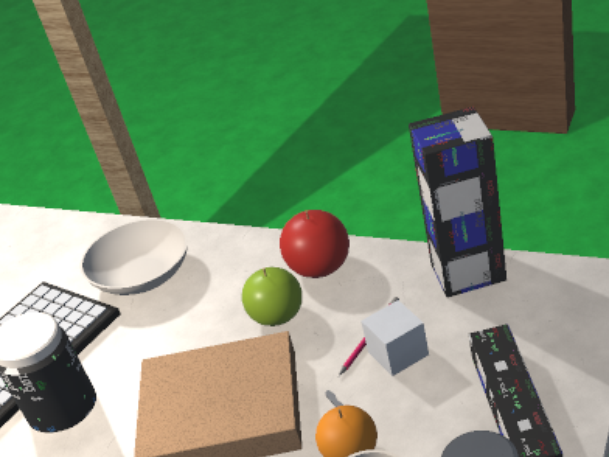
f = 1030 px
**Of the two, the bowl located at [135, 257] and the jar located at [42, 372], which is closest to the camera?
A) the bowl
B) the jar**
B

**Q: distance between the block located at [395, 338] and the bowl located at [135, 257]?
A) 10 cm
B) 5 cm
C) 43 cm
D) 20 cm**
C

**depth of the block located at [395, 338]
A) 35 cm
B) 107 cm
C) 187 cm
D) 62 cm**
B

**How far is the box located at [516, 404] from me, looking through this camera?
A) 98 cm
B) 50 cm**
A

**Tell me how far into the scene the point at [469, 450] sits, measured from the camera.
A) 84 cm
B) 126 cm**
A

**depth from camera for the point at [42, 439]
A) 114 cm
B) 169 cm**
A

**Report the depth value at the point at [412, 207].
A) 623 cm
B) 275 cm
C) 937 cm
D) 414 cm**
B

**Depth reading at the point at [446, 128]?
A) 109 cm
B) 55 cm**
A

